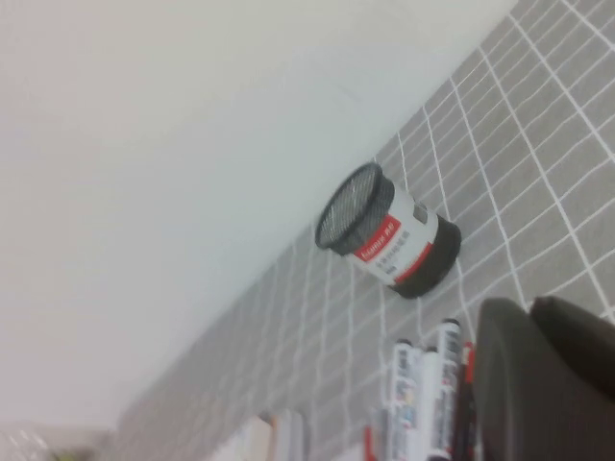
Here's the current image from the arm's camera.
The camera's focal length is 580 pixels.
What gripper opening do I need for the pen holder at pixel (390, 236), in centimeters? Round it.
7 centimeters
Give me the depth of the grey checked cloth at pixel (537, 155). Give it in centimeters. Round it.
48 centimeters
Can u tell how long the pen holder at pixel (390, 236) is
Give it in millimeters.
126 millimeters
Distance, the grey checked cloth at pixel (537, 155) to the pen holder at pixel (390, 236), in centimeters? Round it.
14 centimeters
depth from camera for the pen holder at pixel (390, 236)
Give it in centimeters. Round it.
48 centimeters
